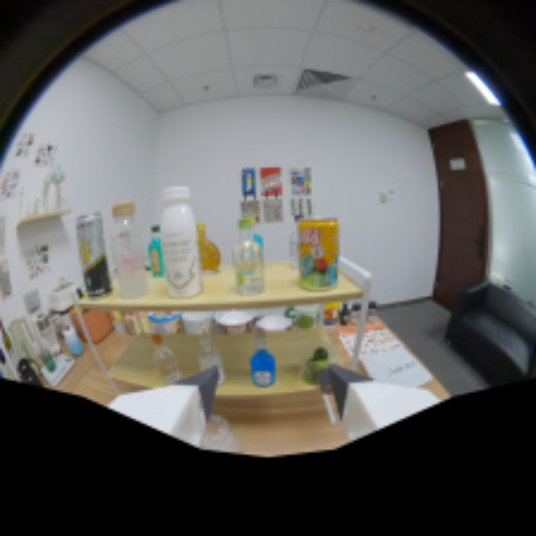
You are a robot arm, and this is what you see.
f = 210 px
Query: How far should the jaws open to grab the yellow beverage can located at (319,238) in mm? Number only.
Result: 49
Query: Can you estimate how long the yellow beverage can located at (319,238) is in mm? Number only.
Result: 88
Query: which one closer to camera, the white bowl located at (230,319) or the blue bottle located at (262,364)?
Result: blue bottle
